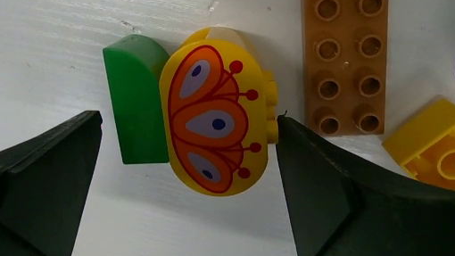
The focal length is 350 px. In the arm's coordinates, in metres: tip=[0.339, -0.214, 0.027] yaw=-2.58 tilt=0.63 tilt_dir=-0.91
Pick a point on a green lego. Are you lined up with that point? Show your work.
Green lego: at (135, 61)
Spot straight below the gripper: (185, 122)
Offset right in the picture ≈ -0.016 m
Offset up in the picture ≈ 0.029 m
Picture right, in the arm's axes = (cos(yaw), sin(yaw)) = (cos(-2.58), sin(-2.58)) = (-0.846, -0.533)
Picture up, in the arm's axes = (-sin(yaw), cos(yaw)) = (0.533, -0.846)
Move = offset right × picture right + offset up × picture up = -0.016 × (-0.846, -0.533) + 0.029 × (0.533, -0.846) = (0.029, -0.016) m
Target = tip + move = (0.339, -0.214) + (0.029, -0.016) = (0.368, -0.230) m
Length of the move = √(0.029² + (-0.016)²) = 0.033 m
Lined up (within 0.02 m)? 0.033 ≥ 0.02, so no
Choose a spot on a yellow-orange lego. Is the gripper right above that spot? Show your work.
Yellow-orange lego: at (219, 97)
Spot straight below the gripper: (185, 122)
Offset right in the picture ≈ 0.015 m
Offset up in the picture ≈ 0.019 m
Picture right, in the arm's axes = (cos(yaw), sin(yaw)) = (cos(-2.58), sin(-2.58)) = (-0.846, -0.533)
Picture up, in the arm's axes = (-sin(yaw), cos(yaw)) = (0.533, -0.846)
Move = offset right × picture right + offset up × picture up = 0.015 × (-0.846, -0.533) + 0.019 × (0.533, -0.846) = (-0.003, -0.024) m
Target = tip + move = (0.339, -0.214) + (-0.003, -0.024) = (0.336, -0.238) m
Length of the move = √((-0.003)² + (-0.024)²) = 0.024 m
Lined up (within 0.02 m)? 0.024 ≥ 0.02, so no
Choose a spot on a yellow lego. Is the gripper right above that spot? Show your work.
Yellow lego: at (438, 146)
Spot straight below the gripper: (185, 122)
Offset right in the picture ≈ 0.100 m
Offset up in the picture ≈ -0.004 m
Picture right, in the arm's axes = (cos(yaw), sin(yaw)) = (cos(-2.58), sin(-2.58)) = (-0.846, -0.533)
Picture up, in the arm's axes = (-sin(yaw), cos(yaw)) = (0.533, -0.846)
Move = offset right × picture right + offset up × picture up = 0.100 × (-0.846, -0.533) + (-0.004) × (0.533, -0.846) = (-0.087, -0.050) m
Target = tip + move = (0.339, -0.214) + (-0.087, -0.050) = (0.252, -0.264) m
Length of the move = √((-0.087)² + (-0.050)²) = 0.100 m
Lined up (within 0.02 m)? 0.100 ≥ 0.02, so no
